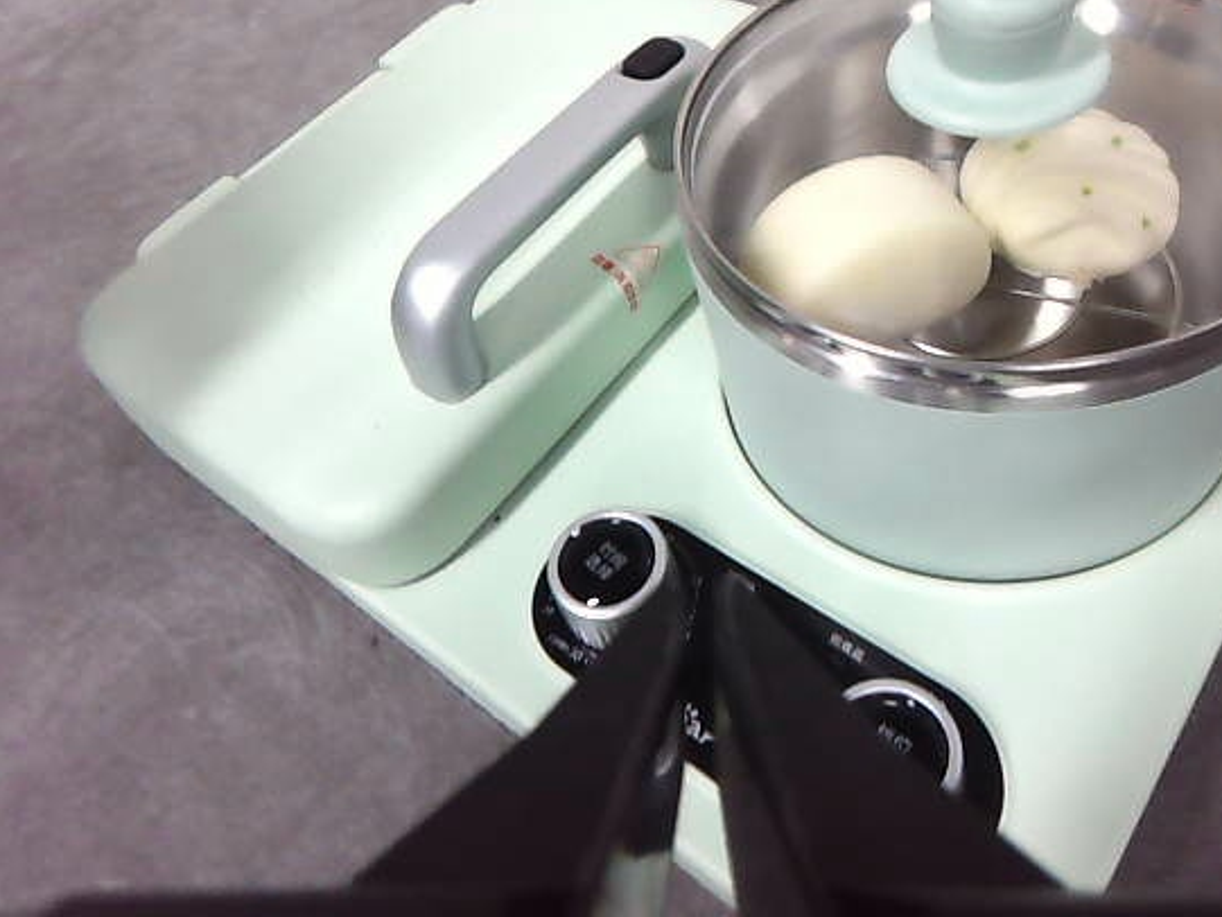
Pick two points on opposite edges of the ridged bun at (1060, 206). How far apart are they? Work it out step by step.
True size ≈ 4.9 cm
Edges: (985, 227), (1172, 175)
Size in pixels = √((1172 − 985)² + (227 − 175)²) = 194 px
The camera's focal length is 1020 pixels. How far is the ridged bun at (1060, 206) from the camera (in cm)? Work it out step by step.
Distance = focal length × true size ÷ size in pixels = 1020 × 4.9 ÷ 194 = 25.8 cm
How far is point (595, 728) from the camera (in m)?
0.087
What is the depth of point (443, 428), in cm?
28.8
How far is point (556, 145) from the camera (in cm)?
29.8
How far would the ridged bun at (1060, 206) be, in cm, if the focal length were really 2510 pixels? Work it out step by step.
Distance = focal length × true size ÷ size in pixels = 2510 × 4.9 ÷ 194 = 63.4 cm
